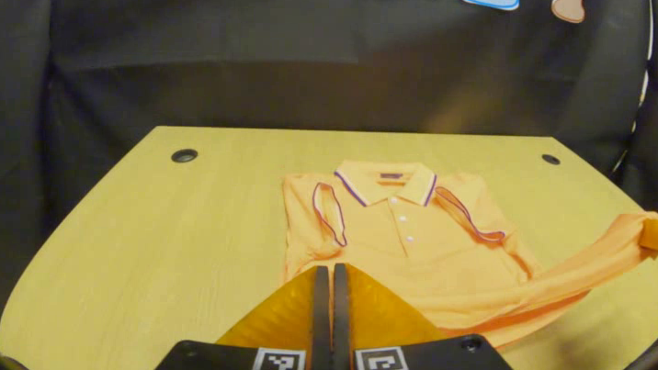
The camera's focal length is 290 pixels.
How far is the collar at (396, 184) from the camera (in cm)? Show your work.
Real size ≈ 16.8 cm
Edge pixels: (342, 183), (434, 185)
Size in pixels = √((434 − 342)² + (185 − 183)²) = 92 px
Distance from the camera = focal length × real size ÷ size in pixels = 290 × 16.8 ÷ 92 = 53.0 cm
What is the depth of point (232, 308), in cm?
26.1
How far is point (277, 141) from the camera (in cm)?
65.3
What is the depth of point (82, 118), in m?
0.685
